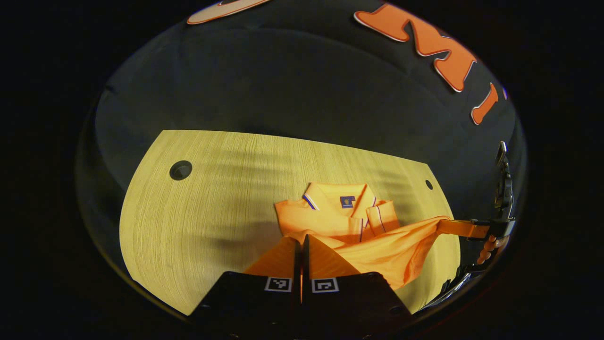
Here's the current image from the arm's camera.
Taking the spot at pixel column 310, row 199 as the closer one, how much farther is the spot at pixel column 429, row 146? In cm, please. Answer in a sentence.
The spot at pixel column 429, row 146 is more remote from the camera than the spot at pixel column 310, row 199 by 15.5cm.
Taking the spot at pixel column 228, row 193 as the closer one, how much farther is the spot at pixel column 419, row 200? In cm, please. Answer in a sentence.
The spot at pixel column 419, row 200 is more remote from the camera than the spot at pixel column 228, row 193 by 12.9cm.
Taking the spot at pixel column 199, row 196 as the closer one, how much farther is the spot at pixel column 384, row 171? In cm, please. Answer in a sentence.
The spot at pixel column 384, row 171 is more remote from the camera than the spot at pixel column 199, row 196 by 20.2cm.
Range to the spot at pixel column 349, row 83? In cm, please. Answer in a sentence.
The z-distance from the camera to the spot at pixel column 349, row 83 is 26.8cm.
